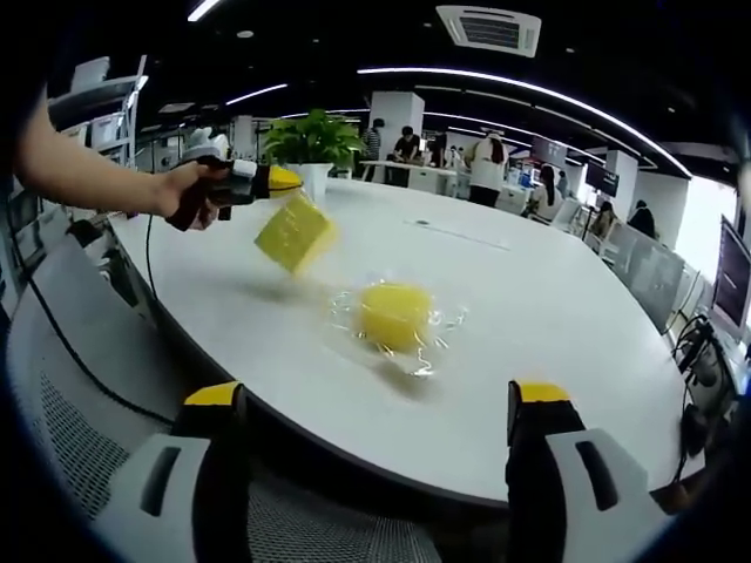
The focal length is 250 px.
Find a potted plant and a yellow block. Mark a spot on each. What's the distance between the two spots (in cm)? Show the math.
Potted plant: pixel (311, 143), depth ~ 70.1 cm
Yellow block: pixel (298, 233), depth ~ 29.8 cm
Difference across the image ~ 39.6 cm
Depth difference = 70.1 - 29.8 = 40.3 cm
Total distance = sqrt(difference across the image**2 + depth difference**2) = sqrt(39.6**2 + 40.3**2) = 56.5 cm
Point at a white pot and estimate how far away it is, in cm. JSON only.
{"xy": [313, 175], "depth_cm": 79.0}
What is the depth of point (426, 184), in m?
3.091
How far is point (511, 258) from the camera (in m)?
0.516
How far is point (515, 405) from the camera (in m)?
0.077
